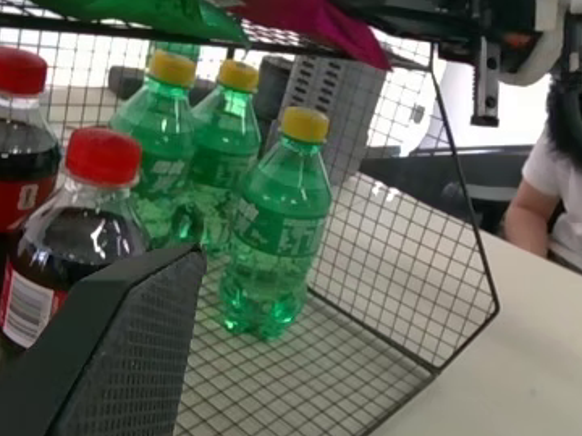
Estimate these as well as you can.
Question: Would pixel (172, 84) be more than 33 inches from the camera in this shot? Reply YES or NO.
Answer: NO

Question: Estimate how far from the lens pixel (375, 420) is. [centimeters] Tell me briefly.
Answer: Seen from the camera, pixel (375, 420) lies at a depth of 39.9 centimeters.

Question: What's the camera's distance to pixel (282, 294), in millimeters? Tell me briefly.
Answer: Pixel (282, 294) appears at a camera distance of 434 millimeters.

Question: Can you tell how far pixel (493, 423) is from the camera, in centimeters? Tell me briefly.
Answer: Pixel (493, 423) has a depth from the camera of 42.5 centimeters.

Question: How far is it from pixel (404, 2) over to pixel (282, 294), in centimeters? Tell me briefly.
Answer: Taking depth into account, pixel (404, 2) and pixel (282, 294) are 21.1 centimeters apart.

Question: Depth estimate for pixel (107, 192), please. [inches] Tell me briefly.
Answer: Measured from the camera, pixel (107, 192) is 11.2 inches away.

